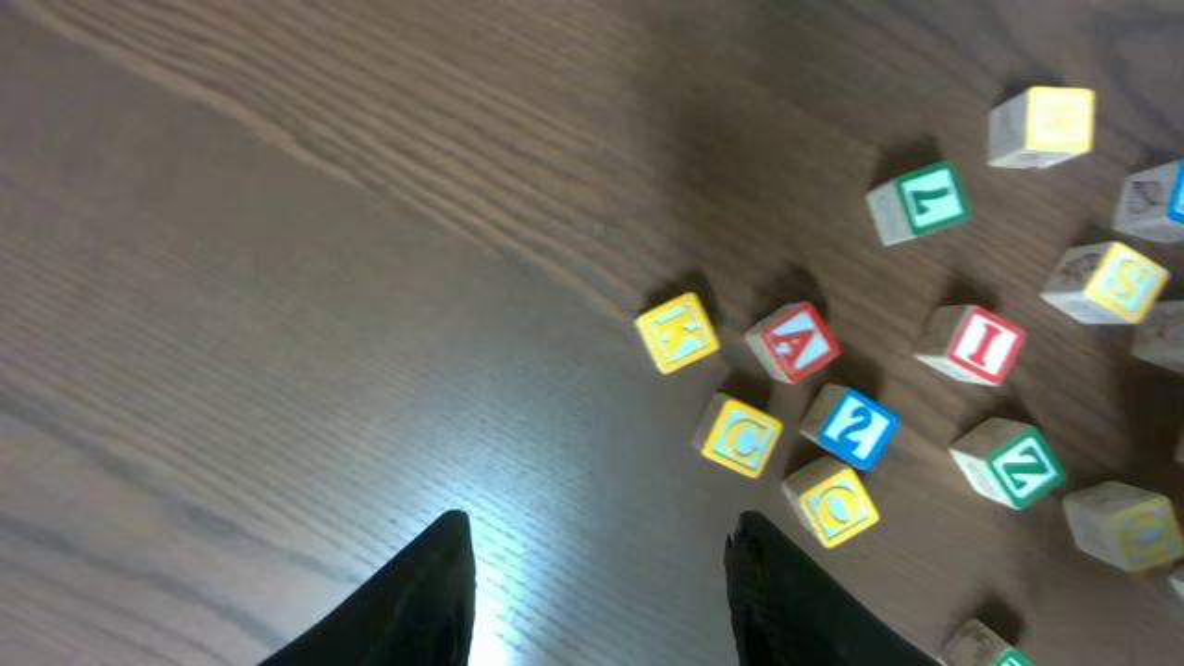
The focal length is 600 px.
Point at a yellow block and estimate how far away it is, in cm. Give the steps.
Position in the image: (676, 330)
Opposite edges: (648, 347), (707, 319)
Size in pixels = √((707 − 648)² + (347 − 319)²) = 65 px
Real size ≈ 3.1 cm
Depth = focal length × real size ÷ size in pixels = 600 × 3.1 ÷ 65 = 28.6 cm
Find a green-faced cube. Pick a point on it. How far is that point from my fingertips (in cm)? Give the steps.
Where the fingertips would meet: at (590, 546), depth ≈ 9.5 cm
Green-faced cube: at (918, 204), depth ≈ 28.4 cm
Forward = object depth − fingertip depth = 28.4 − 9.5 = 18.9 cm
Right of the fingertips ≈ 15.4 cm
Down from the fingertips ≈ -9.5 cm
Distance = √(forward² + right² + down²) = √(18.9² + 15.4² + (-9.5)²) = 26.2 cm
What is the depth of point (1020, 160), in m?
0.30
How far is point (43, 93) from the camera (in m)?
0.32
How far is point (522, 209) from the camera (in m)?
0.32
